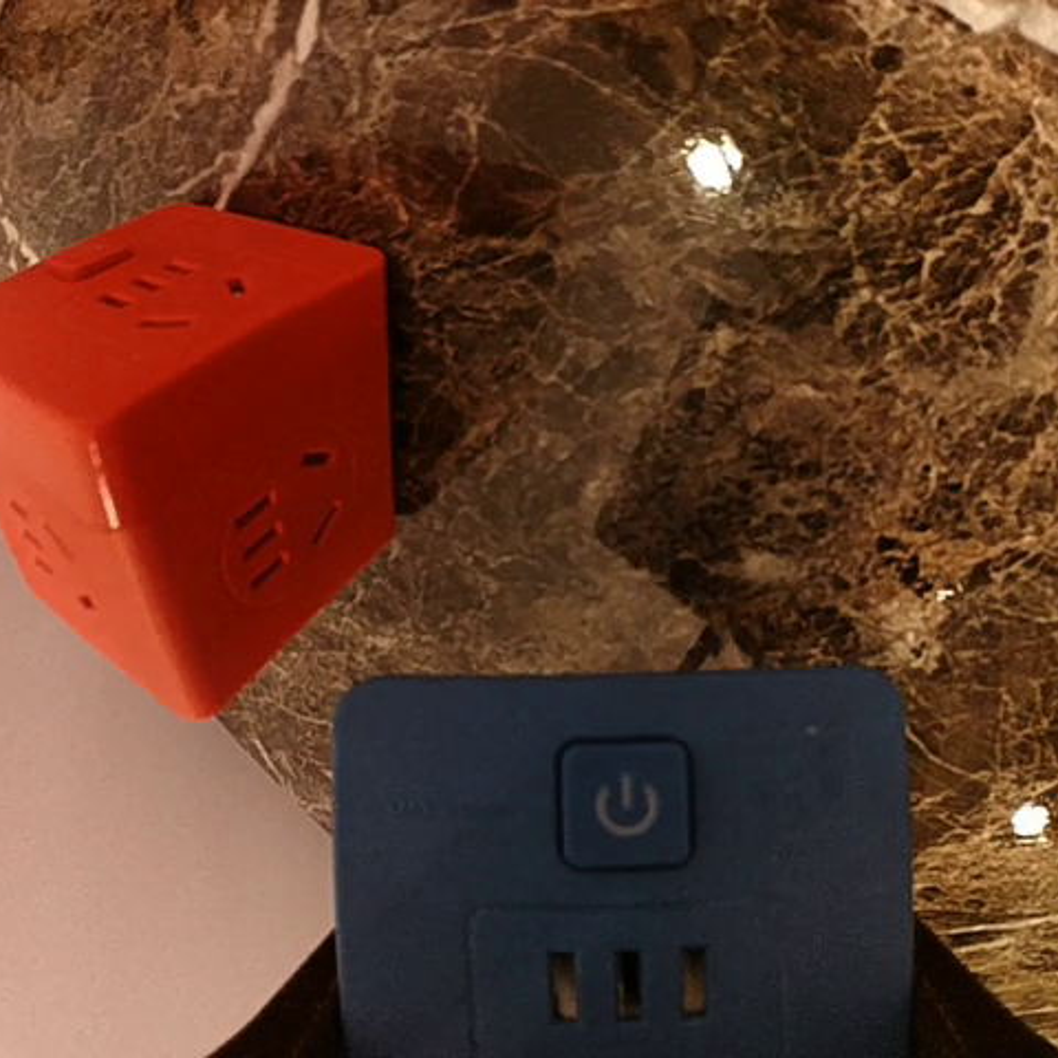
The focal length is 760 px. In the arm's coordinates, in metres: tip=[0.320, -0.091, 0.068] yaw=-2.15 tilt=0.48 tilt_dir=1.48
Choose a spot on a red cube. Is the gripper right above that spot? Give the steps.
Red cube: at (166, 395)
Where the gripper would land: (756, 673)
Error right in the image ≈ -0.062 m
Error up in the image ≈ 0.066 m
Image right, in the arm's axes = (cos(yaw), sin(yaw)) = (cos(-2.15), sin(-2.15)) = (-0.547, -0.837)
Image up, in the arm's axes = (-sin(yaw), cos(yaw)) = (0.837, -0.547)
Move = error right · image right + error up · image up = -0.062 · (-0.547, -0.837) + 0.066 · (0.837, -0.547) = (0.089, 0.016) m
Goal = tip + move = (0.320, -0.091) + (0.089, 0.016) = (0.409, -0.075) m
Distance to move = √(0.089² + 0.016²) = 0.090 m
Lined up (within 0.02 m)? 0.090 ≥ 0.02, so no
